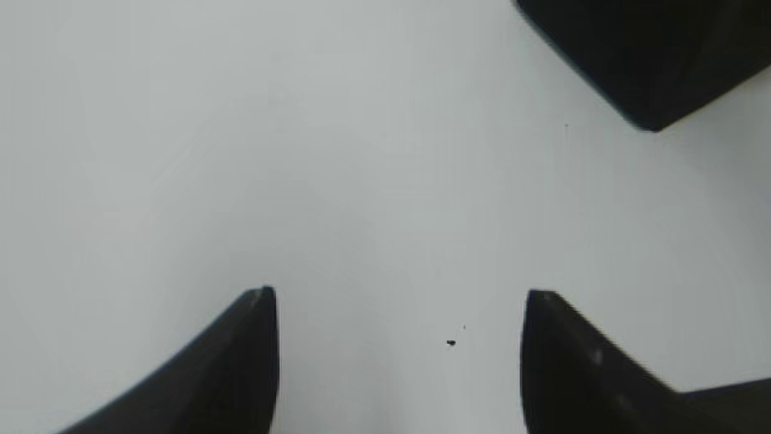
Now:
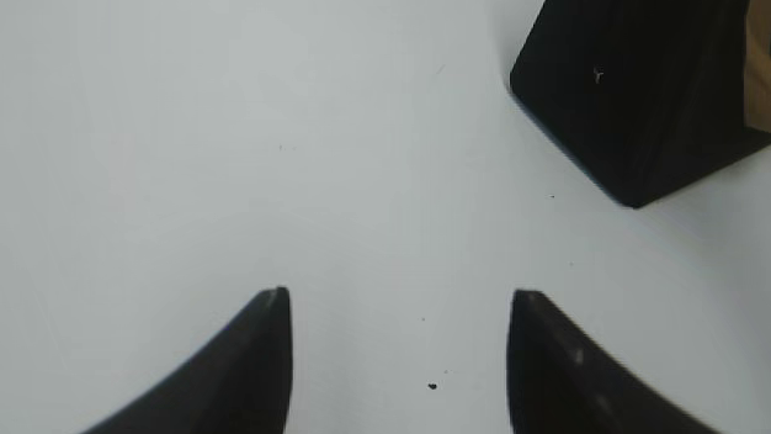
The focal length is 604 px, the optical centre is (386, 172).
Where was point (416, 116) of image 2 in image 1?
[416, 44]
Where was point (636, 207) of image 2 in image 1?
[656, 130]
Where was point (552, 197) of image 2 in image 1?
[567, 128]
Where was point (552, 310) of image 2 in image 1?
on the gripper
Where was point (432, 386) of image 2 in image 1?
[451, 343]
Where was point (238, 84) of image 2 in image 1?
[217, 23]
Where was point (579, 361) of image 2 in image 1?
on the gripper
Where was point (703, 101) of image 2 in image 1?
[736, 18]
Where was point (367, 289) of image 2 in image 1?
[380, 249]
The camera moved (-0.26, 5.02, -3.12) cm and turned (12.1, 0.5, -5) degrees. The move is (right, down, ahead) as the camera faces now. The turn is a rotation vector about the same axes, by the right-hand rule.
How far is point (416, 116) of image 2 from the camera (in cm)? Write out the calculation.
Same point in image 1: (416, 44)
Lens distortion: small
With the camera's turn undone = (416, 44) rotated by (-12.1, -0.5, 5) degrees = (415, 176)
Shift in y = 176 − 116 = 60 px
Pixels from centre = 176 − 172 = 4 px
Depth = (focal length × move down − pixels from centre × move ahead) / shift = (604 × 5.02 − 4 × (-3.12)) / 60 = (3032.08 − (-12.48)) / 60 = 3044.56 / 60 = 50.7 cm
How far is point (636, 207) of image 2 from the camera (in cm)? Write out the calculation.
Same point in image 1: (656, 130)
Lens distortion: small
With the camera's turn undone = (656, 130) rotated by (-12.1, -0.5, 5) degrees = (650, 282)
Shift in y = 282 − 207 = 75 px
Pixels from centre = 282 − 172 = 110 px
Depth = (focal length × move down − pixels from centre × move ahead) / shift = (604 × 5.02 − 110 × (-3.12)) / 75 = (3032.08 − (-343.2)) / 75 = 3375.28 / 75 = 45.0 cm
